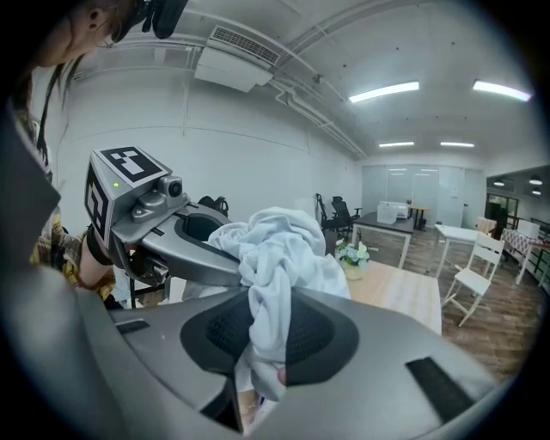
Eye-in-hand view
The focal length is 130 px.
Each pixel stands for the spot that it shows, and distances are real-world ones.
Distance between the point at x=386, y=171 and the point at x=371, y=131 please
Roughly is fine. Answer in a sentence.
Between the point at x=386, y=171 and the point at x=371, y=131, the distance is 1.6 metres.
Work out how far the point at x=277, y=177 is from the camera's viewpoint. Roughly is fine. Answer in a sentence.
Measured from the camera, the point at x=277, y=177 is 2.3 metres away.
The point at x=368, y=218 is how far from the camera? Roughly is fine. Answer in a sentence.
The distance between the lens and the point at x=368, y=218 is 1.7 metres.
The point at x=253, y=196 is how far from the camera? Roughly is fine. Answer in a sentence.
The camera depth at the point at x=253, y=196 is 2.0 metres.
